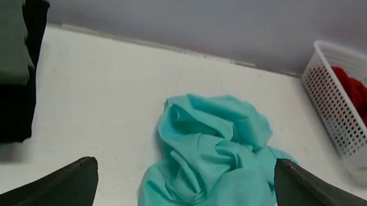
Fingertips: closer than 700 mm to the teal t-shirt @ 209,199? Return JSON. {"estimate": true}
